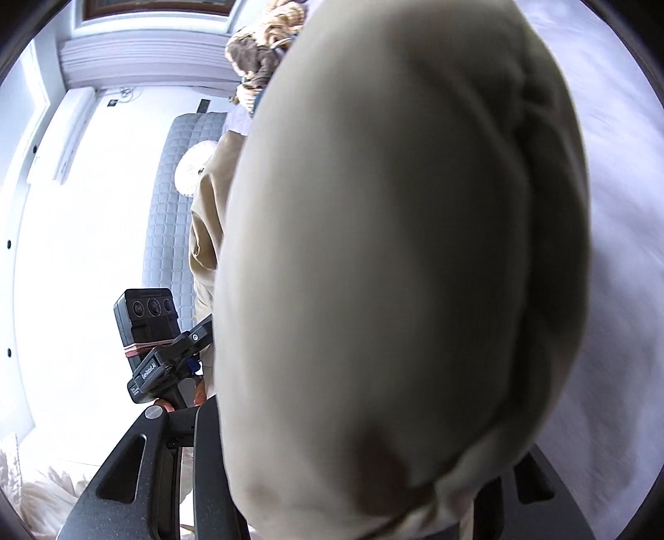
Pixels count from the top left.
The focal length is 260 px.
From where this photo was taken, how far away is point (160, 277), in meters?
1.310 meters

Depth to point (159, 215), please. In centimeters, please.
132.0 centimeters

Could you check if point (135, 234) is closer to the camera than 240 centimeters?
Yep

